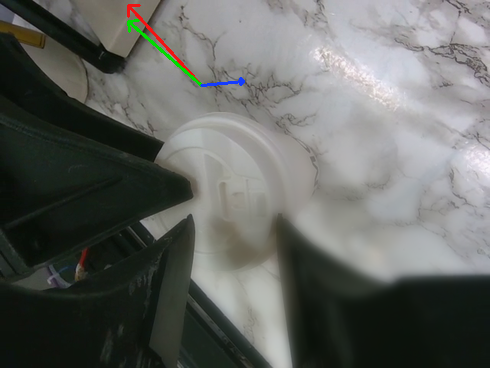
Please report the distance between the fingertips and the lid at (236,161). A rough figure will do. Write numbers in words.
three centimetres
